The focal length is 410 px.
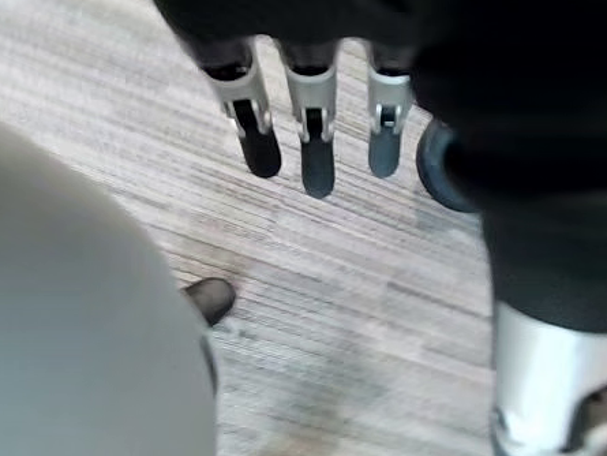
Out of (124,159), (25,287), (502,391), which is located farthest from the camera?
(124,159)

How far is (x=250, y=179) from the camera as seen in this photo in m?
0.614

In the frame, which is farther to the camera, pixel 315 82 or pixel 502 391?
pixel 315 82

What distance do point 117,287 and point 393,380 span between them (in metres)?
0.519

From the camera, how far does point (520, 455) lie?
0.262 feet

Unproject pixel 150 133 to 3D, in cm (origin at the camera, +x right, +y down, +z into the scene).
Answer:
(-20.4, -12.7, 60.8)

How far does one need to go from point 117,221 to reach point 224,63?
9.1 centimetres

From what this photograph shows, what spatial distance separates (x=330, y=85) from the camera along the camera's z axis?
138 millimetres

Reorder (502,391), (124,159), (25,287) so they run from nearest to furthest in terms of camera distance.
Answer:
(502,391)
(25,287)
(124,159)

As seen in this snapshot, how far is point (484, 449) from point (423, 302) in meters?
0.250

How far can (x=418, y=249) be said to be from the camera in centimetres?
63.3

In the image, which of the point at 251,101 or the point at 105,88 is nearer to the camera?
the point at 251,101

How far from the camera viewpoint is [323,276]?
600 millimetres

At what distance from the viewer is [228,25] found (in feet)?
0.267

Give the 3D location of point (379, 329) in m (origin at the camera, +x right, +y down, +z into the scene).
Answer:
(0.115, 0.152, 0.597)

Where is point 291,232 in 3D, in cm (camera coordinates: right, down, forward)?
(-1.6, 0.7, 60.6)

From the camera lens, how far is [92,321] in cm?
13.5

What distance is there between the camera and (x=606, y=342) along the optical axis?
0.176 feet

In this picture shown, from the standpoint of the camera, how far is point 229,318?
1.863 ft

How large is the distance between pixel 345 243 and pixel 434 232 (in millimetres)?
151

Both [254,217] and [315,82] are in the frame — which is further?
[254,217]

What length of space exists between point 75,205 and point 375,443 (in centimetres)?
54.9

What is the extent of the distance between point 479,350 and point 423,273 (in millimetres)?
155
